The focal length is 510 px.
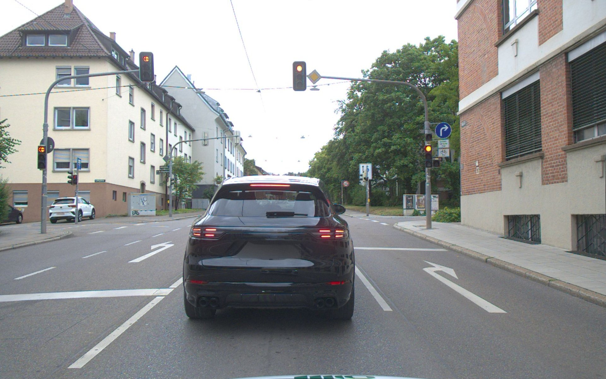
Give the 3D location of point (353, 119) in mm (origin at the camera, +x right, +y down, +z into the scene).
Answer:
(4634, -6405, 51453)

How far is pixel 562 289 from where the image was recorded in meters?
8.23

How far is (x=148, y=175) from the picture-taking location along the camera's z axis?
155ft

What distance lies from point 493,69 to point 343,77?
551 cm

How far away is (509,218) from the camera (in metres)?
15.9

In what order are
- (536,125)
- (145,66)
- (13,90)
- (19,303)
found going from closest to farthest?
(19,303) → (536,125) → (145,66) → (13,90)

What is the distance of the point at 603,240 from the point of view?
434 inches

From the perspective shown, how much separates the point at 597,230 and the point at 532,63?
491 cm

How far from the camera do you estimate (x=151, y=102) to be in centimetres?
4848

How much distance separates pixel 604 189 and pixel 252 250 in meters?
8.84

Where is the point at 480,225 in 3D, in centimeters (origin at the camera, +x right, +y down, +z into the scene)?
(611, 132, 1807)

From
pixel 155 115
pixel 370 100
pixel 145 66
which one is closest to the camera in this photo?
pixel 145 66

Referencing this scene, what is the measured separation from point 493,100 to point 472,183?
10.7ft

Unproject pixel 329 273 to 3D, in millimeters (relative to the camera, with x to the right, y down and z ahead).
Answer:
(225, 862, 5310)

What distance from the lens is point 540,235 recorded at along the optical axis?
547 inches

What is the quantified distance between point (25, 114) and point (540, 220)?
35.8 meters

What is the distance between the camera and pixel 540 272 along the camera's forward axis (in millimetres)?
9184

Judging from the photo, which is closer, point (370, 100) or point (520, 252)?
point (520, 252)

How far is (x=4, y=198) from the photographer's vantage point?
1812 centimetres

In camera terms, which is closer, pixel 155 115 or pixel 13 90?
pixel 13 90

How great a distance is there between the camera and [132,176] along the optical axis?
4288 centimetres

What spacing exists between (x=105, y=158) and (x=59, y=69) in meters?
7.10
